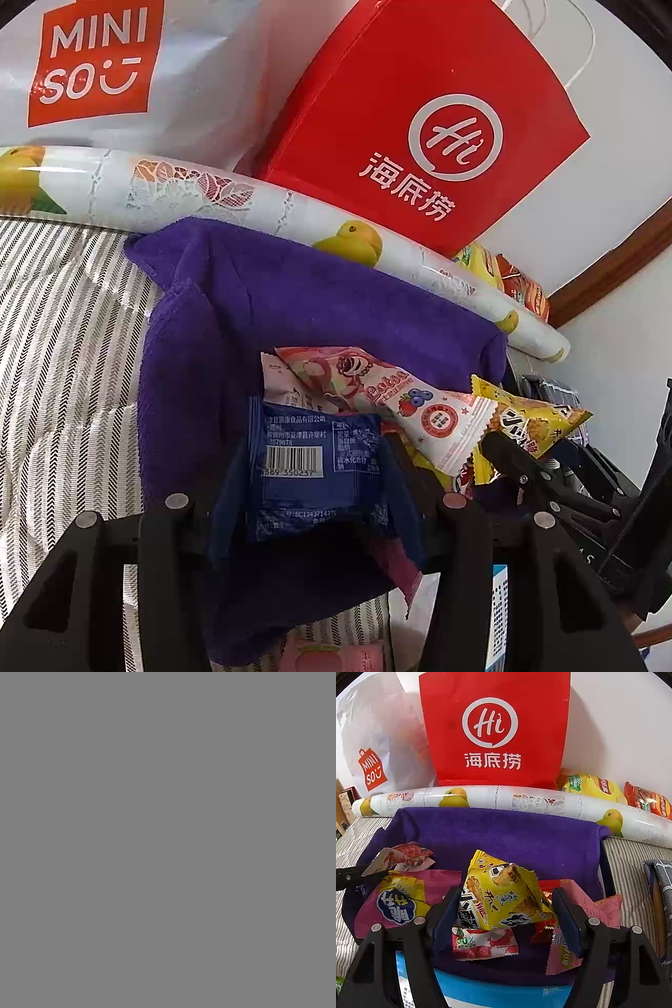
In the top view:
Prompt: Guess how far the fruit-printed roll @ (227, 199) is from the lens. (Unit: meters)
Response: 0.171 m

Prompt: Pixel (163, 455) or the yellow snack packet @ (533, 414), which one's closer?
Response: pixel (163, 455)

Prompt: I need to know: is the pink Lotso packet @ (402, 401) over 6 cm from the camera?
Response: yes

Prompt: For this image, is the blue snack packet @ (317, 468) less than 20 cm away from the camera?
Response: yes

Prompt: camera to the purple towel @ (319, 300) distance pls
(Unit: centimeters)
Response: 22.8 cm

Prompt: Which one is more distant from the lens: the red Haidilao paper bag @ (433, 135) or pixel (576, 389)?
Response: pixel (576, 389)

